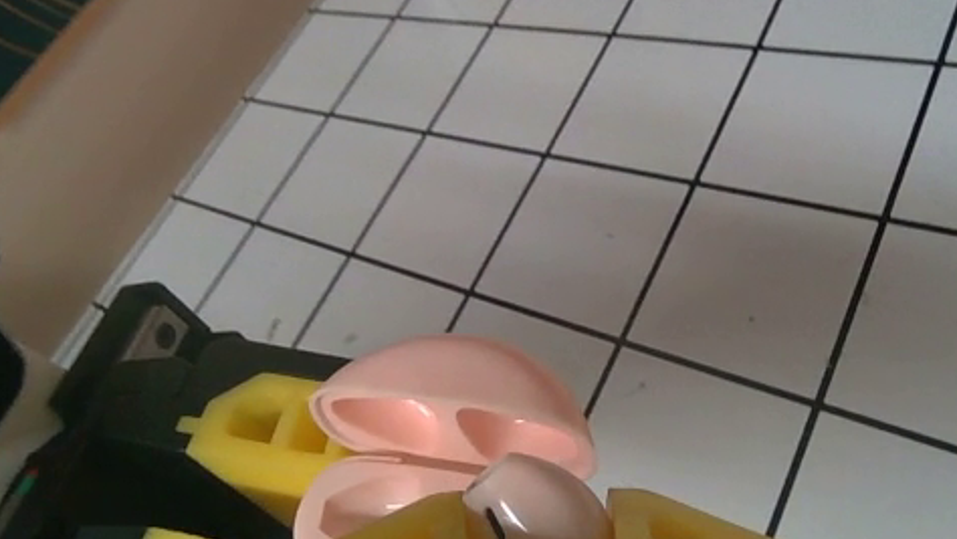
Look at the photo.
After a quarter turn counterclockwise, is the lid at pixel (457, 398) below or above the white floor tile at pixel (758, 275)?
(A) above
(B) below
B
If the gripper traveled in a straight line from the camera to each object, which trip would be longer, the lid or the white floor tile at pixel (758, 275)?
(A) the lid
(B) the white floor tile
B
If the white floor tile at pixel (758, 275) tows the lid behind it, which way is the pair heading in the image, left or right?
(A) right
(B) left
A
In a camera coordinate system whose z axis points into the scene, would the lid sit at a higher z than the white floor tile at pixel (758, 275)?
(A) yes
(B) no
B
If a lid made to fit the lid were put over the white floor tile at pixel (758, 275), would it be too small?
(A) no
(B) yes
B
